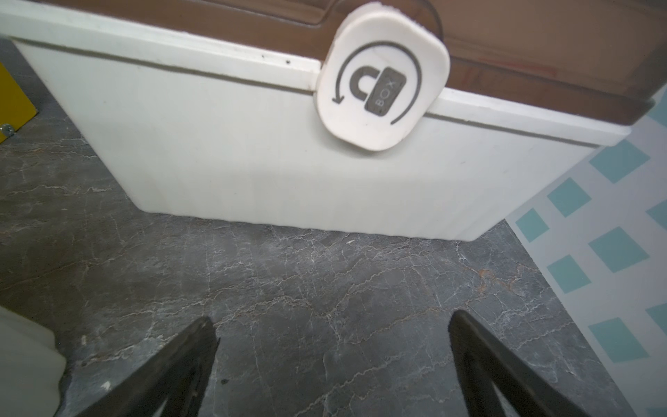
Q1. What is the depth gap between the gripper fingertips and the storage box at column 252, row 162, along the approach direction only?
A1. The storage box is 3.1 inches ahead.

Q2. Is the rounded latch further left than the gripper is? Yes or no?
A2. No.

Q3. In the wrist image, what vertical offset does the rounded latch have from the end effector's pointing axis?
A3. 3.4 inches up in the wrist view.

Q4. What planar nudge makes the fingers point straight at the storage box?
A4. Roughly 1.9 inches to the left and 1.7 inches up.

